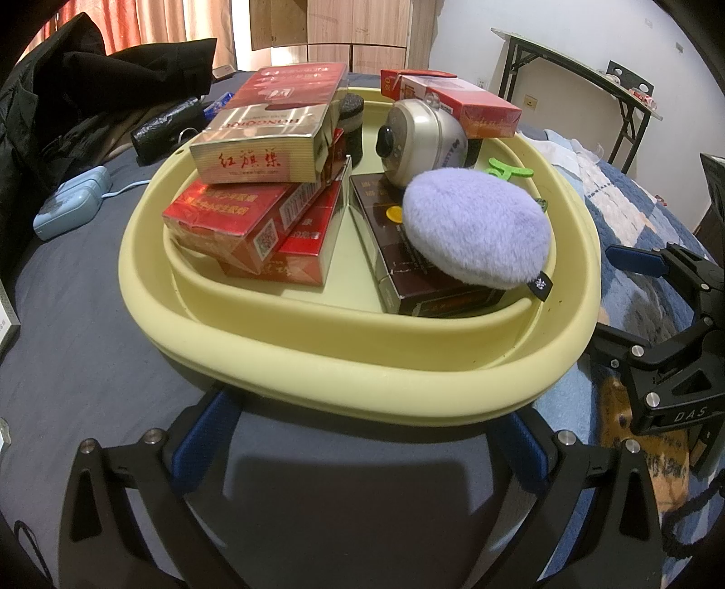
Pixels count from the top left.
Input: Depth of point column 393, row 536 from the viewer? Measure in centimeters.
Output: Approx. 7.2cm
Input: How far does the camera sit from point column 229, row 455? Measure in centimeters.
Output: Approx. 8.5cm
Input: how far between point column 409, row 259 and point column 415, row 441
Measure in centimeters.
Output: Approx. 6.7cm
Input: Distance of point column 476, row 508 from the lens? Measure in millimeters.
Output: Approx. 77mm
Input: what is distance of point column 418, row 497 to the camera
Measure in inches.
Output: Approx. 3.2in
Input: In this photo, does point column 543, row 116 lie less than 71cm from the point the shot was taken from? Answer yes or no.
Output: No
